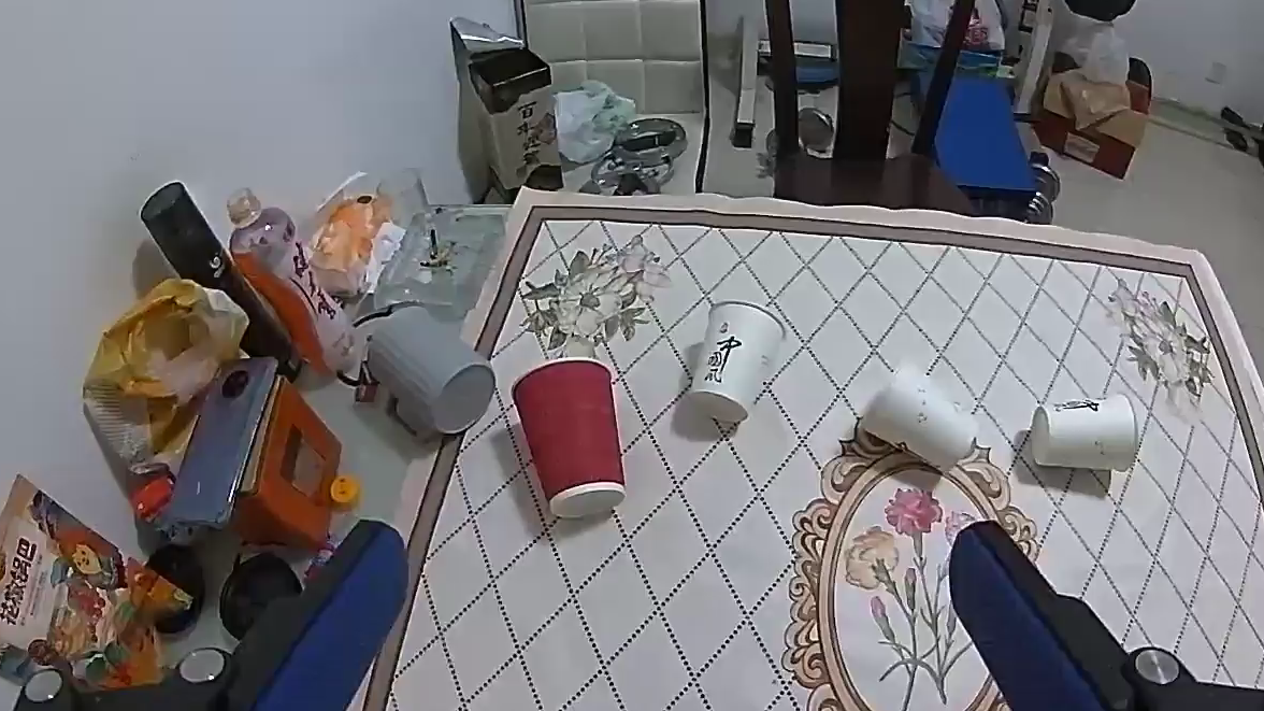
| the red cup at x=564, y=400 measured length (inches) | 5.0 |
| the red cup at x=564, y=400 grip opening (inches) | 2.8 |
| the red cup at x=564, y=400 depth from viewpoint (inches) | 20.2 |
| the white cup at x=911, y=415 z distance from camera (inches) | 20.0 |
